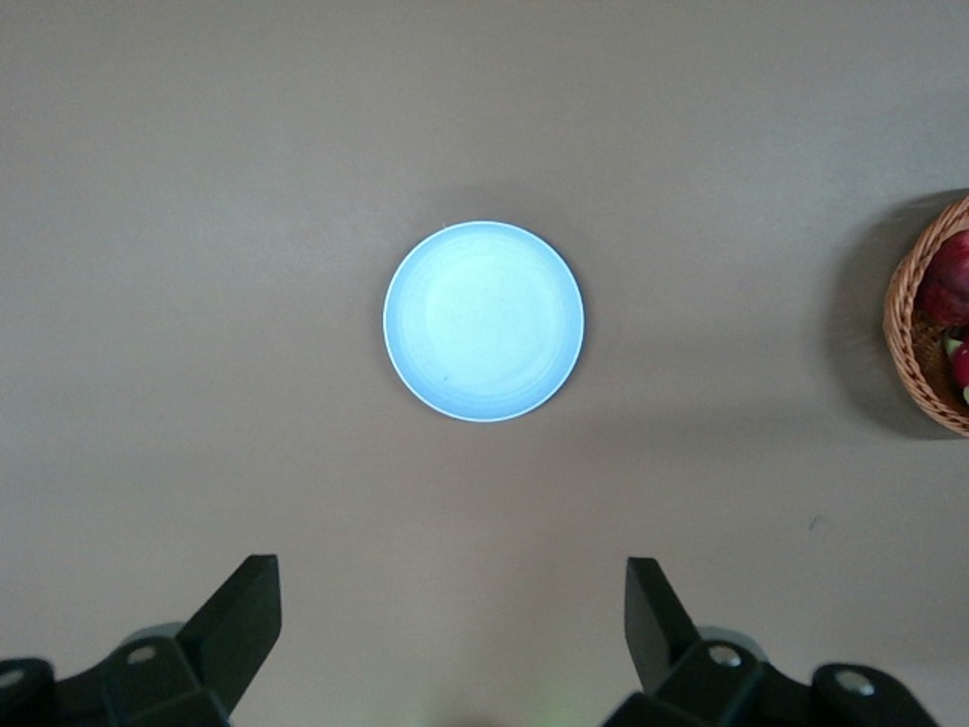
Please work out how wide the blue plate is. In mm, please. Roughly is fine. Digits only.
201

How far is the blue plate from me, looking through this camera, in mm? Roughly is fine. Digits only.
598

